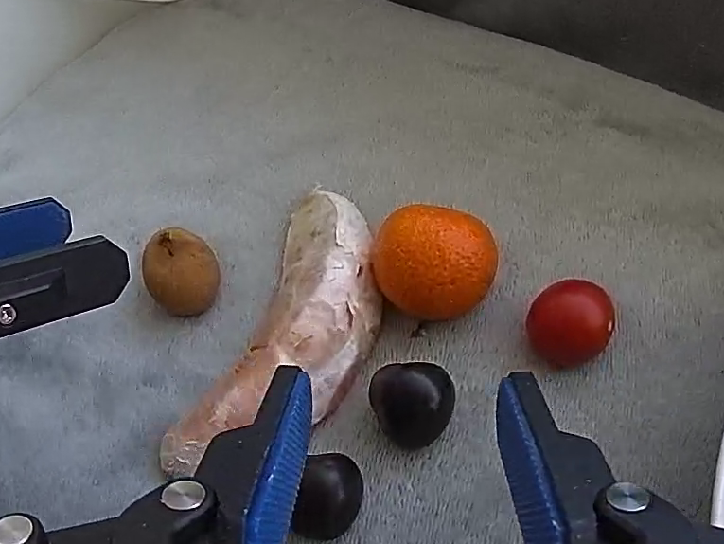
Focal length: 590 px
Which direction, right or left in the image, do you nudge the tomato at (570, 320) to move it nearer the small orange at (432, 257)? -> left
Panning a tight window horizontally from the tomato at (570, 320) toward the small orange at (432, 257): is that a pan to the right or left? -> left
